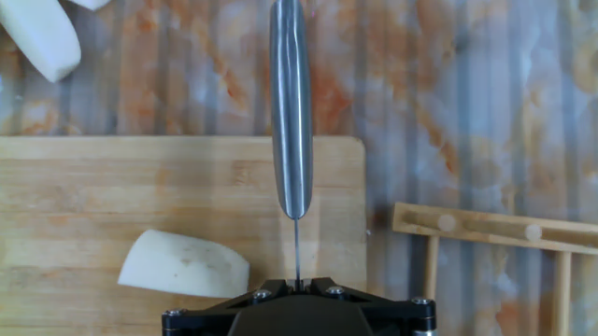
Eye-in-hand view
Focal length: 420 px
If the photo were rotated a quarter turn clockwise, would the wooden cutting board seen at (94, 189) end up nearer the top or bottom?
top

From the camera's own point of view, is the white radish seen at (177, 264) toward its right or left?
left

If the robot shifts sideways to the camera's left, does it go away from or toward the white radish?
toward

Moving sideways, through which edge could the wooden cutting board seen at (94, 189) leave the frame after the shorter trip: left or right?
left

